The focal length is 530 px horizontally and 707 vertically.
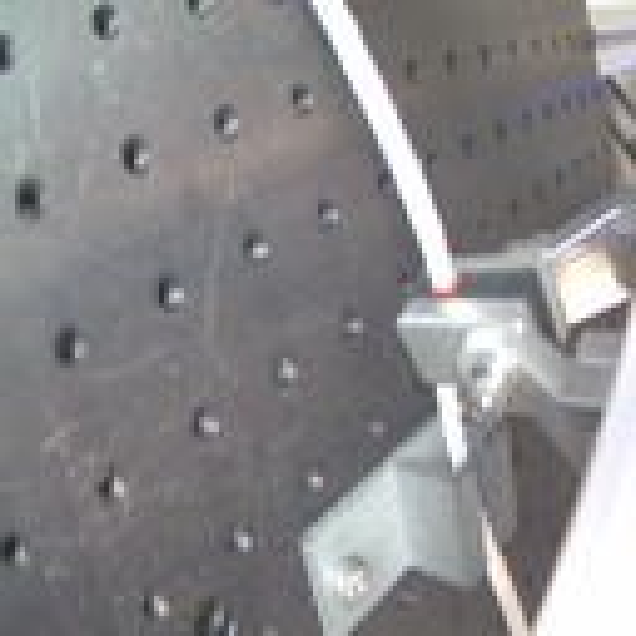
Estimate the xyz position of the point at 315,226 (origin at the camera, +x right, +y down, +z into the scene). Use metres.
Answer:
(0.000, -0.020, 0.143)

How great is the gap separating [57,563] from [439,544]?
10.4 cm

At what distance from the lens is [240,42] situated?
0.128m

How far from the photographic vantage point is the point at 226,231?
126 mm

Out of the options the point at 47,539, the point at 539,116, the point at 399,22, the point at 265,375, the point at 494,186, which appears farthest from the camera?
the point at 539,116

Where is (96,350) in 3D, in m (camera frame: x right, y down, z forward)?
(-0.047, 0.005, 0.107)

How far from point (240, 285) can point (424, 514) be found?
74 mm

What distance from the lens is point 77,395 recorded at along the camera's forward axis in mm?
104

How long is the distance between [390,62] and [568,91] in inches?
5.51

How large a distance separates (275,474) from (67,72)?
8.9cm

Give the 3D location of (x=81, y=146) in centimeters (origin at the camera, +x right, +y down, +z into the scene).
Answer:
(-5.0, -2.8, 10.4)

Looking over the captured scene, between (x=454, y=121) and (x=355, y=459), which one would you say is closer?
(x=355, y=459)

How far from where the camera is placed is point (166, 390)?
117 mm

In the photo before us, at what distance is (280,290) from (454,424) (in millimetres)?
55

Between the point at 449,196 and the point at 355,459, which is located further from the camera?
the point at 449,196

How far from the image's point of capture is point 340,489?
0.148 m

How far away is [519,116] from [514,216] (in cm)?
3.4

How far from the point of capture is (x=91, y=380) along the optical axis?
106 mm

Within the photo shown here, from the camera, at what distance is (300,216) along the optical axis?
14.0cm

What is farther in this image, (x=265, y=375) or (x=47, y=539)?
(x=265, y=375)

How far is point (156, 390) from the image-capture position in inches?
4.53

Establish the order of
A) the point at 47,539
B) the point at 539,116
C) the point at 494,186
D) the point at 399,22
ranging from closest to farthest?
1. the point at 47,539
2. the point at 399,22
3. the point at 494,186
4. the point at 539,116

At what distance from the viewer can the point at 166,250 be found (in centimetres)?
11.7
